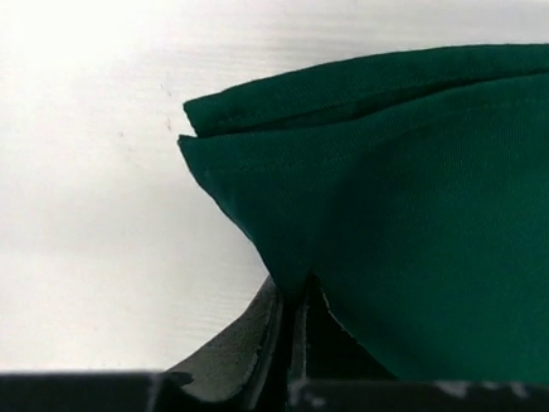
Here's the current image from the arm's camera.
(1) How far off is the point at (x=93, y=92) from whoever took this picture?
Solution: 0.190m
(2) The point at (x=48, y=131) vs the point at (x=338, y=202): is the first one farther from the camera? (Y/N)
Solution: Y
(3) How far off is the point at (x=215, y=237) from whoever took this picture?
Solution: 0.192m
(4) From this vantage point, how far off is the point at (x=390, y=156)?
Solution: 0.165m
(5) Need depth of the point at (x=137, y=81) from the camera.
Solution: 0.187m
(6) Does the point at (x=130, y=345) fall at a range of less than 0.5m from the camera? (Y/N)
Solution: Y
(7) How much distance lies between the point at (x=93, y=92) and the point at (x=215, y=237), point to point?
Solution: 0.070m
